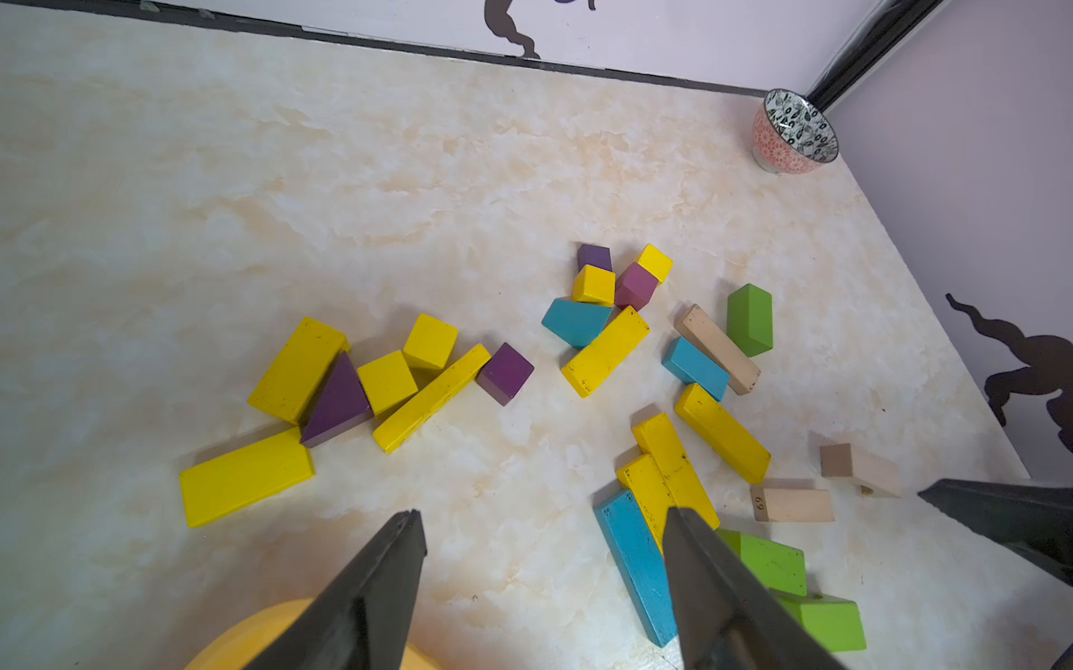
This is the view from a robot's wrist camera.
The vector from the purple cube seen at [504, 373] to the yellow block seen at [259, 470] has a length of 0.156 meters.
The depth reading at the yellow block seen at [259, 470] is 0.219 meters.
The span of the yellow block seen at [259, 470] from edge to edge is 0.030 meters.
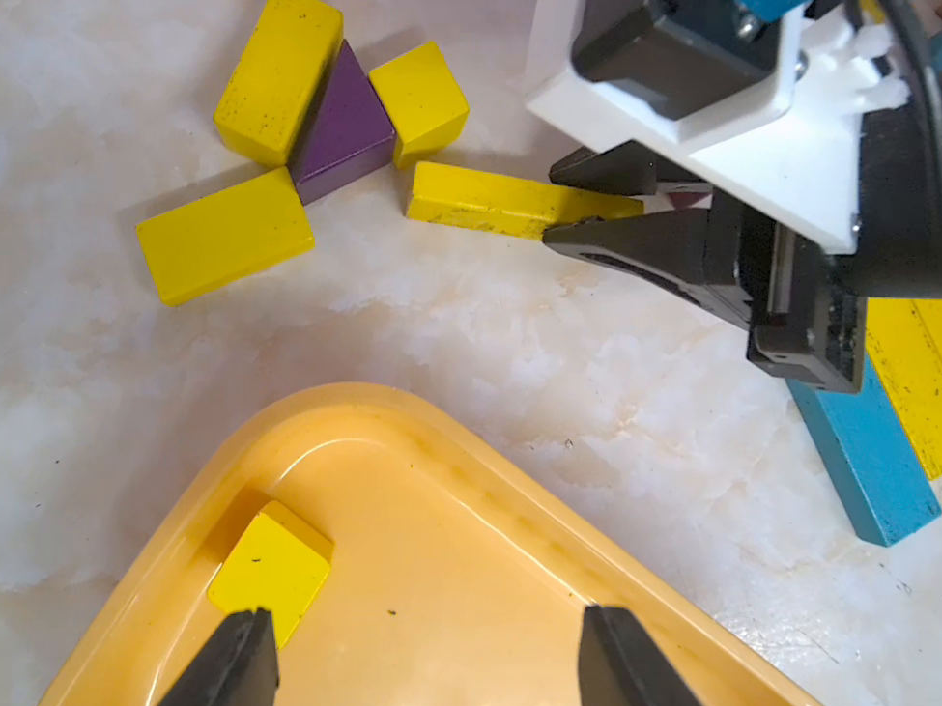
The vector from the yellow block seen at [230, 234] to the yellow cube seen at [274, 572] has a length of 0.113 meters.
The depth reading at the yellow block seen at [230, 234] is 0.243 meters.
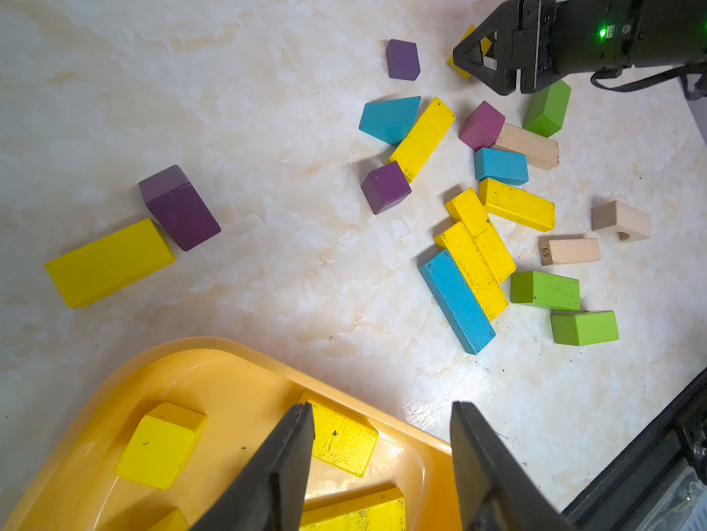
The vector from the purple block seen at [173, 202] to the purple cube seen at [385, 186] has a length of 0.153 meters.
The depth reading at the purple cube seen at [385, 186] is 0.250 meters.
